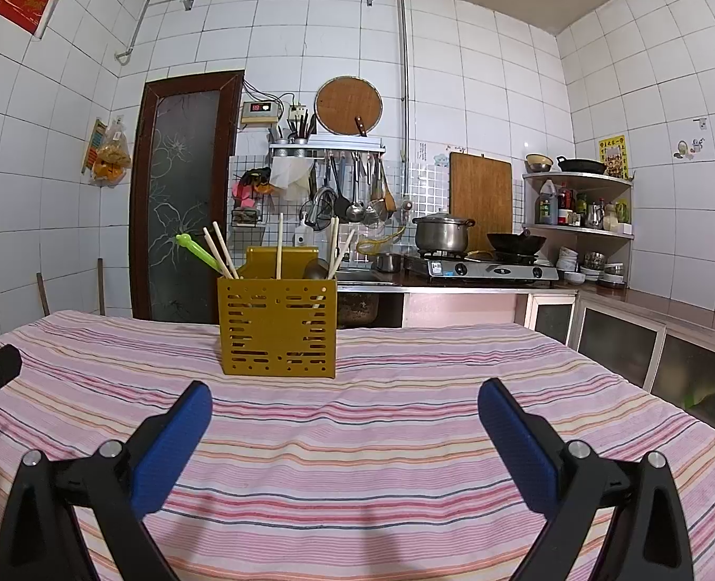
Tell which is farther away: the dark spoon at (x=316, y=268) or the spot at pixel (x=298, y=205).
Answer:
the spot at pixel (x=298, y=205)
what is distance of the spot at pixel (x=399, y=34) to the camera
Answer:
about 153.9 cm
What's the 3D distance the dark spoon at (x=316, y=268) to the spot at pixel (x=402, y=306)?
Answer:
about 79.0 cm
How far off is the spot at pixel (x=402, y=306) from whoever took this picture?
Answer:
about 121.7 cm
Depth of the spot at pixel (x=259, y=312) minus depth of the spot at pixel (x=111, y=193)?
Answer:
about -107.3 cm
